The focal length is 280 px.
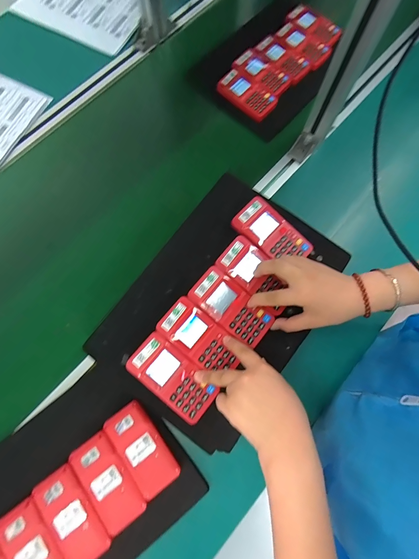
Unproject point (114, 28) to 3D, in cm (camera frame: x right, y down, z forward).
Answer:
(-22.2, -58.4, 64.1)

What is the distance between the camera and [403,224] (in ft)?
2.574

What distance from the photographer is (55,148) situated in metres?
0.709

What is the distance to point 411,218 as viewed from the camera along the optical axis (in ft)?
2.519

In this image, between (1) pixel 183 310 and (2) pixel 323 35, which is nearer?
(1) pixel 183 310

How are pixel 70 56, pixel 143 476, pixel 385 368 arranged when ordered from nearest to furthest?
pixel 385 368 < pixel 143 476 < pixel 70 56

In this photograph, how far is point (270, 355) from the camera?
0.410 metres

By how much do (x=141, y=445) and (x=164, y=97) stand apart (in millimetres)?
691

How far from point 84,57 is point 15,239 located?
1.557ft

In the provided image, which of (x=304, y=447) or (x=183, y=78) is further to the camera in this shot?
(x=183, y=78)

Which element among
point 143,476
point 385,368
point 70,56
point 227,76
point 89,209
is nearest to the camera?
point 385,368

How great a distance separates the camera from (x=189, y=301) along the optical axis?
0.388m

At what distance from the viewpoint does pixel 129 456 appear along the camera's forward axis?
40.3 cm

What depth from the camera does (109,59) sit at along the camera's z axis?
2.061ft

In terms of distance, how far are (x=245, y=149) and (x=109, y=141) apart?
0.359m

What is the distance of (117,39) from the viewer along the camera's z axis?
2.108 feet

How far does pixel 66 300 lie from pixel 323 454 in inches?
28.67

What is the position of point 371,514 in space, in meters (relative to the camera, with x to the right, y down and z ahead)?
(0.137, 0.199, 0.234)

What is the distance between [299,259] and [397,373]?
17.4cm

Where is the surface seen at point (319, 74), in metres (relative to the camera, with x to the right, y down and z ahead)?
(0.235, -0.438, 0.589)

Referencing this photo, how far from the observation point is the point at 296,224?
45.3 centimetres

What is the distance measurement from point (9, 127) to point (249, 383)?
0.680 meters
